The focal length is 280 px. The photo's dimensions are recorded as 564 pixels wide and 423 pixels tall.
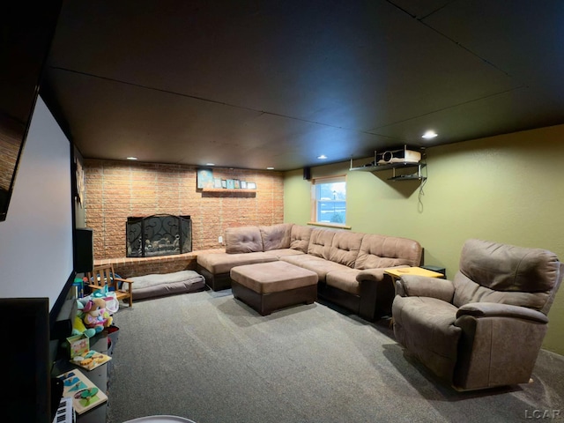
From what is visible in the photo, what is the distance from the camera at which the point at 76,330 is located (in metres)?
2.09

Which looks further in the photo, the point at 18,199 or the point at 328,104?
the point at 328,104

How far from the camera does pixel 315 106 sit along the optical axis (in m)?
2.05

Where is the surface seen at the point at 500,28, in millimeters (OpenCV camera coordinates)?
(900, -754, 1141)

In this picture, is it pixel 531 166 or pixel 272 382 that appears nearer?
pixel 272 382

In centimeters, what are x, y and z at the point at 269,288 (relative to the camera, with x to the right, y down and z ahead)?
(-16, 95, 341)

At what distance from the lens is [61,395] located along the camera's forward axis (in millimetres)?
705

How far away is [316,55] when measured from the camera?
135cm

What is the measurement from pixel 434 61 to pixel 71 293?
3174 millimetres

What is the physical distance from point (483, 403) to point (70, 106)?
143 inches

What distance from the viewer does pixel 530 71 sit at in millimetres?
1517

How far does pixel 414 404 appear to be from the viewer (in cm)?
191

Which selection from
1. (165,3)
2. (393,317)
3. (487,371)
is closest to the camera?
(165,3)

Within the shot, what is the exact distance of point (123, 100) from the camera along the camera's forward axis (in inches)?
76.2

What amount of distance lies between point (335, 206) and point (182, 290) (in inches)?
122

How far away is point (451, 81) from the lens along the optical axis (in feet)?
5.37

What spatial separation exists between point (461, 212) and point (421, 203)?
0.52 m

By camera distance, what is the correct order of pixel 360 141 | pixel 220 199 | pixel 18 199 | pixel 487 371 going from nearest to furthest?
pixel 18 199, pixel 487 371, pixel 360 141, pixel 220 199

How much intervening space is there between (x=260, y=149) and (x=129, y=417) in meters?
3.01

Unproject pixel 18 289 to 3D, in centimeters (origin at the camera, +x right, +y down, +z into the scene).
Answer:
(-110, 32, 115)

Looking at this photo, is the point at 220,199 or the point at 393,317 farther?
the point at 220,199

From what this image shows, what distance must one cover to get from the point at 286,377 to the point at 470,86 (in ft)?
7.98

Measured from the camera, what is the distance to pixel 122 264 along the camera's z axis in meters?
4.43
